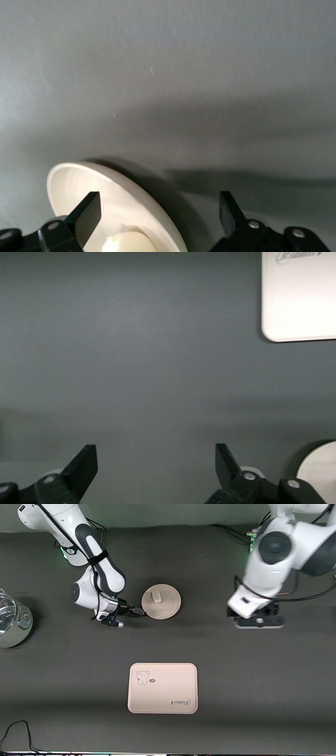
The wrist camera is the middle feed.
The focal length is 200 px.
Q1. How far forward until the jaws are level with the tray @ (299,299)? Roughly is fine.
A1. Roughly 28 centimetres ahead of the tips.

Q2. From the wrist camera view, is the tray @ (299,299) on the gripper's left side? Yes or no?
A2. No.

